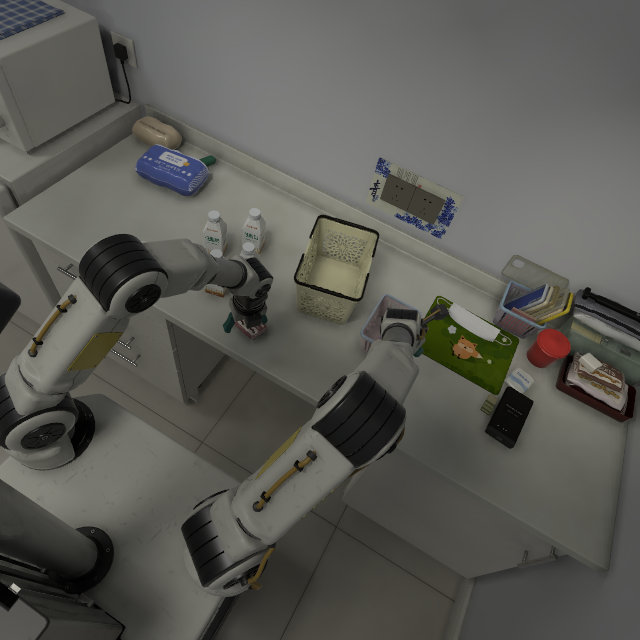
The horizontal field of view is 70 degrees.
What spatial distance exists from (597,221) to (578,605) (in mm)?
873

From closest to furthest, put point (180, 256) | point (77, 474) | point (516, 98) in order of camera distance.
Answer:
point (180, 256)
point (77, 474)
point (516, 98)

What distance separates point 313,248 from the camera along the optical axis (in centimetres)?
127.0

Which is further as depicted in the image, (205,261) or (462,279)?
(462,279)

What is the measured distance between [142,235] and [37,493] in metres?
0.777

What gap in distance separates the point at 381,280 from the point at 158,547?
89.9 centimetres

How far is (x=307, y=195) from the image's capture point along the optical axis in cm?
146.3

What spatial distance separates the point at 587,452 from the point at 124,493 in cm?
105.1

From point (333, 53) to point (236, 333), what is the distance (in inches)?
28.59

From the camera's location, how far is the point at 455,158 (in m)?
1.152

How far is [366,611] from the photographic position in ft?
5.145

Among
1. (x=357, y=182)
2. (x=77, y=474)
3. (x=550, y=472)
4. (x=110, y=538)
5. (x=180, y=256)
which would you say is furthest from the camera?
(x=357, y=182)

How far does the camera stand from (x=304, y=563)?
5.319 ft

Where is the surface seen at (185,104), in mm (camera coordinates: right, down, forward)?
(-429, -687, 1469)

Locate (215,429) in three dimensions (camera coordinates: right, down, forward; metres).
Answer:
(-0.418, 0.438, 1.841)

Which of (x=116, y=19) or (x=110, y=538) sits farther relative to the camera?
(x=116, y=19)

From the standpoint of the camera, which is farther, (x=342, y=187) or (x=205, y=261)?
(x=342, y=187)

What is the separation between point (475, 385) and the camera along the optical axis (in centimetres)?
119.5

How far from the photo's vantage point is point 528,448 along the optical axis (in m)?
1.117

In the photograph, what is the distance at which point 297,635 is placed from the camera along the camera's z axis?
4.924 feet

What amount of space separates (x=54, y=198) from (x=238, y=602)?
1395 mm

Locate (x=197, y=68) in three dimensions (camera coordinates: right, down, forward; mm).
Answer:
(-358, -736, 1348)

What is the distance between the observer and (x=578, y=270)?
120.0 cm
